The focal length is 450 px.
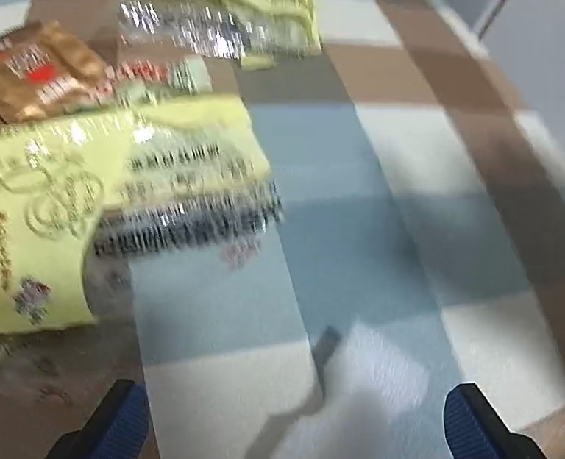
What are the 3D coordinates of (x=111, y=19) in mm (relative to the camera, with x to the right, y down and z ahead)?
(-108, -135, 251)

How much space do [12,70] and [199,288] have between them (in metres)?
0.161

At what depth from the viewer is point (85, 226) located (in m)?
0.172

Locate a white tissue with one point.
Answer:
(338, 448)

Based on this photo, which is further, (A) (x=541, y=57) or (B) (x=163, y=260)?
(A) (x=541, y=57)

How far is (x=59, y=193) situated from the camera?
6.88 inches

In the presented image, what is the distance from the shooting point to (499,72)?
319mm

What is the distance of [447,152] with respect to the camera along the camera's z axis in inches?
9.89

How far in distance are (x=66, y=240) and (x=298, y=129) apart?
12.8 cm

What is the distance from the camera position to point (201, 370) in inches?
6.25

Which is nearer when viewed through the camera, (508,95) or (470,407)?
(470,407)

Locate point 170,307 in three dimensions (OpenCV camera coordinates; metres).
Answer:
(-0.043, 0.029, 0.168)

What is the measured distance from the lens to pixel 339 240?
202 millimetres

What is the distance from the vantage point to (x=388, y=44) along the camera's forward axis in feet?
0.976

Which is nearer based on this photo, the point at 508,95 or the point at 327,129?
the point at 327,129

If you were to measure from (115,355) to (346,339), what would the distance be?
91mm

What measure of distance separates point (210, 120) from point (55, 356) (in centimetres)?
12.5

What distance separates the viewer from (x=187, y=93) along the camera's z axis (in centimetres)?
21.5
